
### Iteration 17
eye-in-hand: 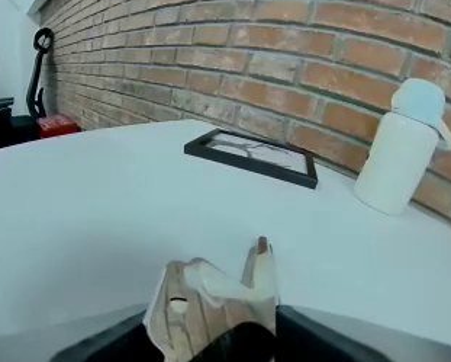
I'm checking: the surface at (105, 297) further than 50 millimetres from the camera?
Yes

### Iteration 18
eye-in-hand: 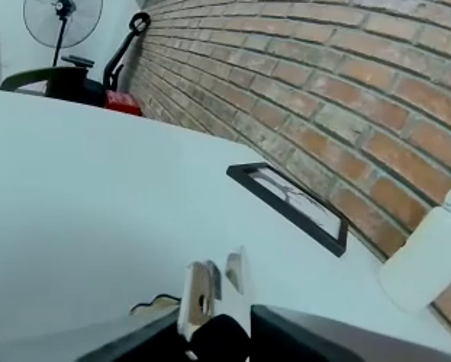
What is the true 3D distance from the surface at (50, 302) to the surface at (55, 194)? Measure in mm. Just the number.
93
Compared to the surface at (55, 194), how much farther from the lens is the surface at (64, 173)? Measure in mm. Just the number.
24
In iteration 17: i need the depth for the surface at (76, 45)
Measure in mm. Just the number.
990
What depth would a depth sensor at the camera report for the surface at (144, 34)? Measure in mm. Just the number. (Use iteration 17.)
623
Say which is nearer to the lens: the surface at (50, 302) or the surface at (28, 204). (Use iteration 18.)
surface at (50, 302)
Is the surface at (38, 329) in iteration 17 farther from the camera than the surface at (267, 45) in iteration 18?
No
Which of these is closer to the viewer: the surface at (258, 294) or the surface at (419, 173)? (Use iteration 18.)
surface at (258, 294)
